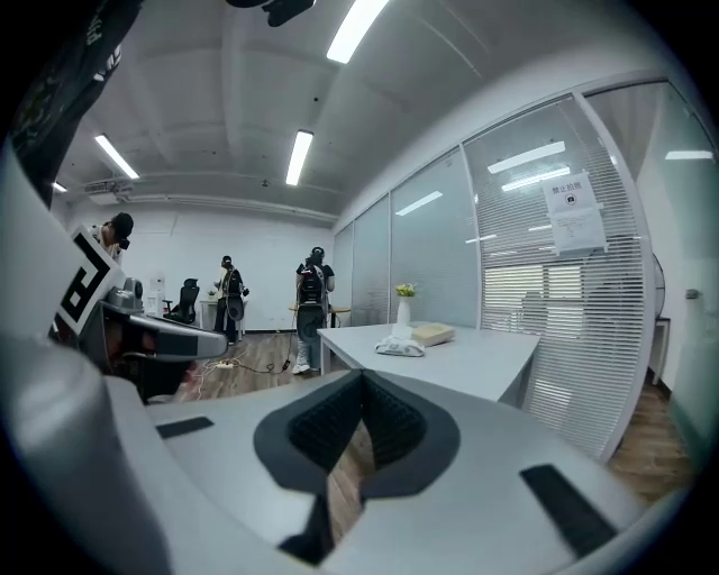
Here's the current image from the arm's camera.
What's the depth of the spot at pixel (233, 356) in this frame, in feet? Digits only. -> 6.8
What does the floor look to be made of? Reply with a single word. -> Wood
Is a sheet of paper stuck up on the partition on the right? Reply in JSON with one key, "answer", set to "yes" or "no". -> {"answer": "yes"}
Which would the camera see as farther away: the pack @ (399, 348) or the spot at pixel (279, 282)? -> spot at pixel (279, 282)
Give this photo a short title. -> Gripper view of a busy workroom
